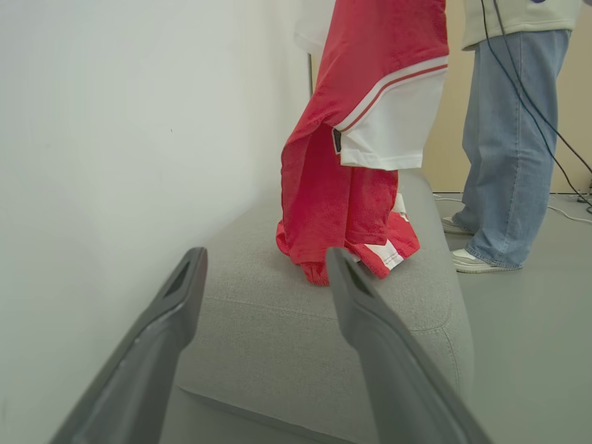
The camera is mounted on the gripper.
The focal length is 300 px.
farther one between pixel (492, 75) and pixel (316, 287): pixel (492, 75)
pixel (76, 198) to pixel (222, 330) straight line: 43 cm
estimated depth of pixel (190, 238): 95 cm
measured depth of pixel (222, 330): 52 cm
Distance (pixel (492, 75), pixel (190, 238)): 112 cm
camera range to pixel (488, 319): 94 cm
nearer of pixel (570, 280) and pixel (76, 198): pixel (76, 198)
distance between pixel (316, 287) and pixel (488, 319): 73 cm
